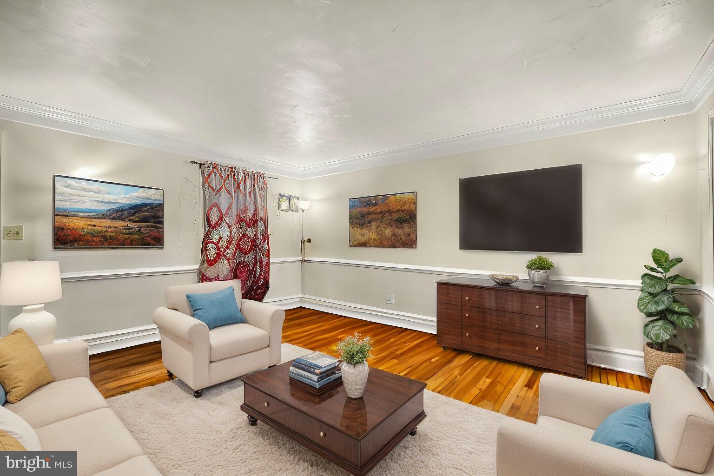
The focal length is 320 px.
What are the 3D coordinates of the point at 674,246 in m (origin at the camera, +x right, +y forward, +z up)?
(2.99, 3.05, -0.08)

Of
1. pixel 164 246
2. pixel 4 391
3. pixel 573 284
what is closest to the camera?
pixel 4 391

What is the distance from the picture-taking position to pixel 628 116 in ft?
10.6

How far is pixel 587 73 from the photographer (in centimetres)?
257

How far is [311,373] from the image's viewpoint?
2.19 meters

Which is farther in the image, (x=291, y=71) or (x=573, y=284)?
(x=573, y=284)

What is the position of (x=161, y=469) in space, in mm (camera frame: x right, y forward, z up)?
(-1128, 1867, -1334)

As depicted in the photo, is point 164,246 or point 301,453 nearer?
point 301,453

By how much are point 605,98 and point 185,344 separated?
14.4 feet

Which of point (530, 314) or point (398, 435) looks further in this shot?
point (530, 314)

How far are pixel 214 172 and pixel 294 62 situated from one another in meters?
2.83

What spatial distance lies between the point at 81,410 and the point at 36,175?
2962 mm

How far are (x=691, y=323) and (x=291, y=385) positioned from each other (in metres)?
3.32

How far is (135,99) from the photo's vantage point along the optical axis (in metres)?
3.03

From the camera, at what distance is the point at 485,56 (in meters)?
2.32

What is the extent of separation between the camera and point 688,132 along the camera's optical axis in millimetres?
2988

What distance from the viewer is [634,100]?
10.2ft

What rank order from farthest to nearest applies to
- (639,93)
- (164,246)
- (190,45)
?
1. (164,246)
2. (639,93)
3. (190,45)

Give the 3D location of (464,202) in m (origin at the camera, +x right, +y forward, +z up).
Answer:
(1.42, 4.27, 0.46)

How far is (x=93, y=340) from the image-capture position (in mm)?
3693

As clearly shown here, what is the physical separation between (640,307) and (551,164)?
5.50 feet

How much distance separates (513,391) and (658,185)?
2.42 metres

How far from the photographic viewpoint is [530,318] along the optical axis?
3.33 metres
